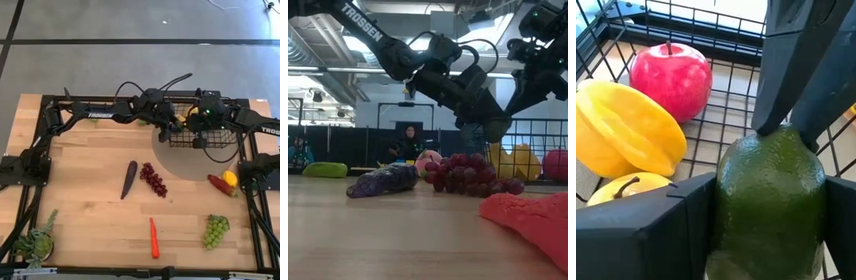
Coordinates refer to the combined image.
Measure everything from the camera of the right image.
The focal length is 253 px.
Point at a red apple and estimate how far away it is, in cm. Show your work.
Position in the image: (670, 74)
Opposite edges: (641, 50), (706, 101)
Size in pixels = √((706 - 641)² + (101 - 50)²) = 83 px
True size ≈ 7.6 cm
Distance = focal length × true size / size in pixels = 253 × 7.6 / 83 = 23.2 cm
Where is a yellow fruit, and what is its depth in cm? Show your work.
Position in the image: (619, 128)
Opposite edges: (596, 173), (643, 95)
Size in pixels = √((643 - 596)² + (173 - 95)²) = 91 px
True size ≈ 6.8 cm
Distance = focal length × true size / size in pixels = 253 × 6.8 / 91 = 18.9 cm
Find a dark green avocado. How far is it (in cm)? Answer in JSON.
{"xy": [767, 186], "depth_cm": 8.8}
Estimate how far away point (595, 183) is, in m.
0.229
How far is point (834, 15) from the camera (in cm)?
8.0
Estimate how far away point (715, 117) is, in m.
0.310
